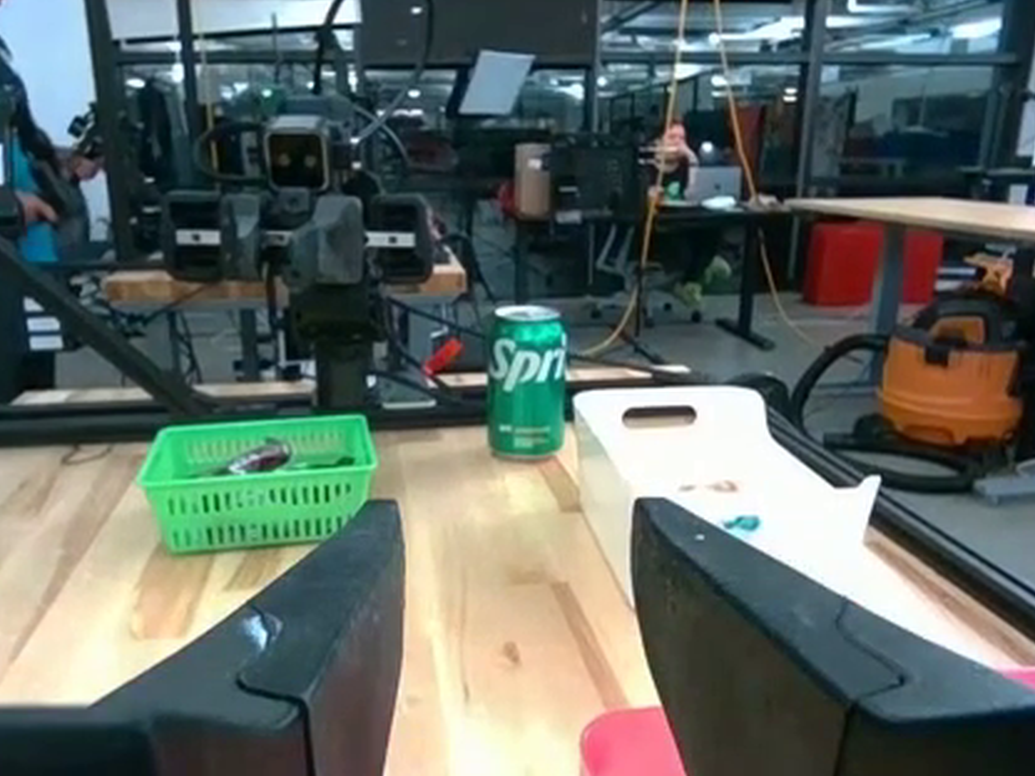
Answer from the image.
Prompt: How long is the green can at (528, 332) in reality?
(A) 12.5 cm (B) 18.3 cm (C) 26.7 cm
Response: A

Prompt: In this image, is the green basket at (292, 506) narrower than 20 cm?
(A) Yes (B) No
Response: A

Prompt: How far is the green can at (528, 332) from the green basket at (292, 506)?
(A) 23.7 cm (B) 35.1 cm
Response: A

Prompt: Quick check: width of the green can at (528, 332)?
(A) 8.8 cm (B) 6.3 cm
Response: B

